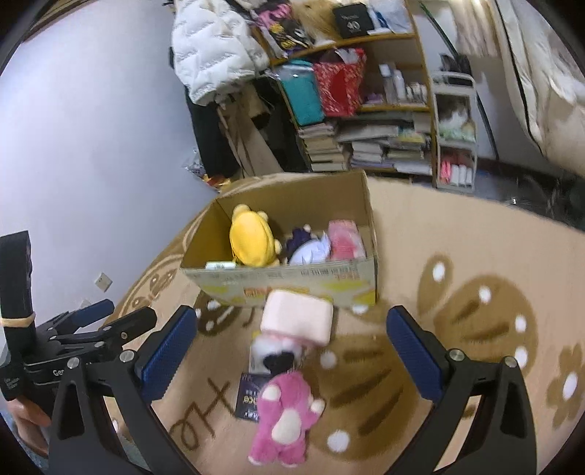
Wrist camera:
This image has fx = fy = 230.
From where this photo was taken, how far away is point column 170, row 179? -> About 117.6 centimeters.
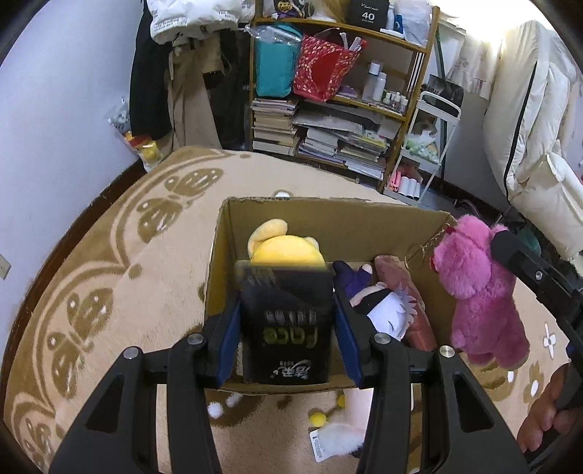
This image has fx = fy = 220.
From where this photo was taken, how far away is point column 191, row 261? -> About 27.0 centimeters.
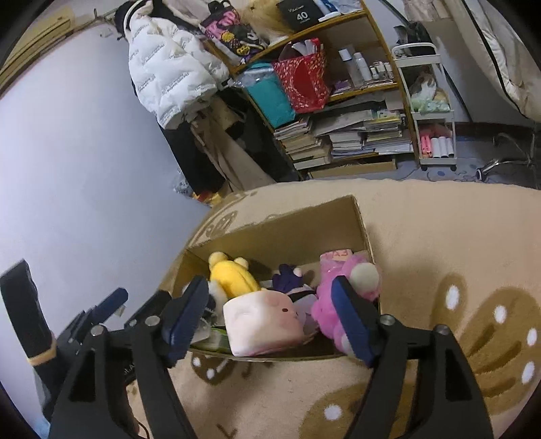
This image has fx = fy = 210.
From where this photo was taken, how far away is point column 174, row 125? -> About 76.7 centimeters.
